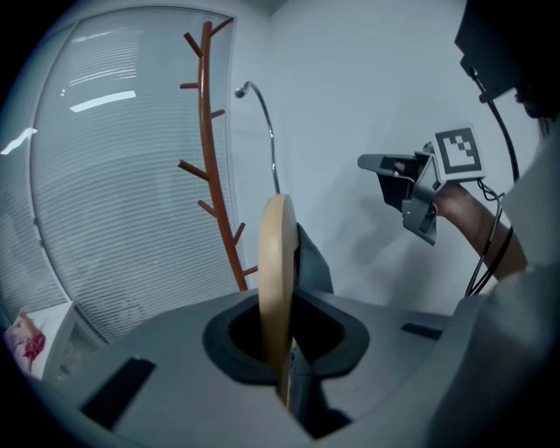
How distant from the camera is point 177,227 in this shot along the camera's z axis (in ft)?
1.57

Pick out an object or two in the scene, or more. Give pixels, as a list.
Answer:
- stiff pale wooden hanger (276, 255)

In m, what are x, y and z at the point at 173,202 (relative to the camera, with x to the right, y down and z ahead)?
(-0.441, -0.084, 0.451)

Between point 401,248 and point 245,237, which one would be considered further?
point 245,237

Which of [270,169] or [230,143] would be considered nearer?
[230,143]

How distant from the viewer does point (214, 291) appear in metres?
0.65

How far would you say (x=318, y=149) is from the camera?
0.51m

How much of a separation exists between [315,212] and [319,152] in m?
0.26

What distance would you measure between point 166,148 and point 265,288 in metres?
0.63

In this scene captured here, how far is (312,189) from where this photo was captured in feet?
1.87

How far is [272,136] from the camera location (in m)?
0.63

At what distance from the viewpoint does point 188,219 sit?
0.51 metres

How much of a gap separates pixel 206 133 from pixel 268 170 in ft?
1.44

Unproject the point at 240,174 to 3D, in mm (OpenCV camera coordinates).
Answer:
(-189, -222, 571)

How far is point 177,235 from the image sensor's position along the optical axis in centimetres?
48.3

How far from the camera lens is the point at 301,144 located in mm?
556

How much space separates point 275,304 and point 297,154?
0.64 meters

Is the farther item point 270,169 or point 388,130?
point 270,169
